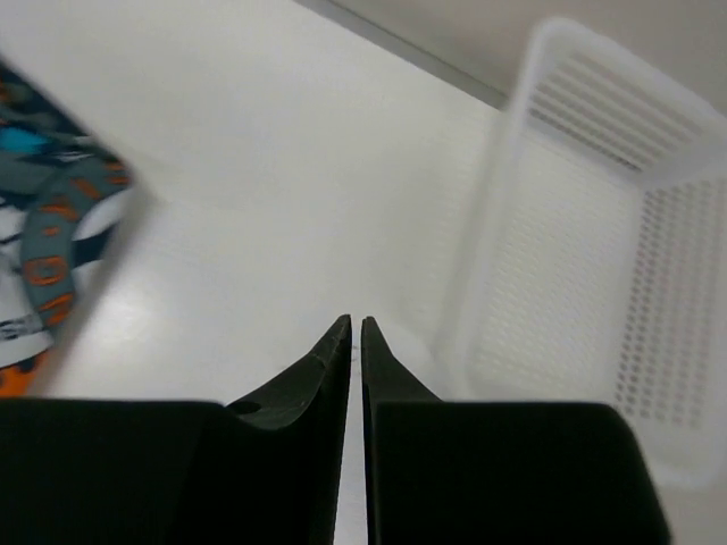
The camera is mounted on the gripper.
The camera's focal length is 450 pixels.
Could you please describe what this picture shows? A dark two-fingered gripper is above a white surface, with a white slotted basket on the right and part of a colourful patterned item in dark blue, white and orange on the left.
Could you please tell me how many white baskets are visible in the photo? There is one white basket visible.
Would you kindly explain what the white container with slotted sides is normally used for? It is normally used for holding, storing or carrying items.
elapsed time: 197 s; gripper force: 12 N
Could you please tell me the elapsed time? The elapsed time is 197 s.
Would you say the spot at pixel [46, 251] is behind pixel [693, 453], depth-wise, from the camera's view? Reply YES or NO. NO
